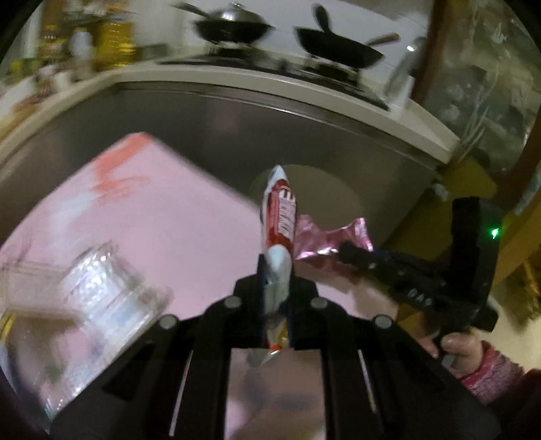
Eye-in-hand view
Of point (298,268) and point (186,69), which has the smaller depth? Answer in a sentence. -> It looks like point (298,268) is nearer.
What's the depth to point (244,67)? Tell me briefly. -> Around 46.9 centimeters.
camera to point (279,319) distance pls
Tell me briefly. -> Depth: 9.6 centimeters.
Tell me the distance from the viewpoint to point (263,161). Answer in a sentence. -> Its depth is about 61.4 centimeters.
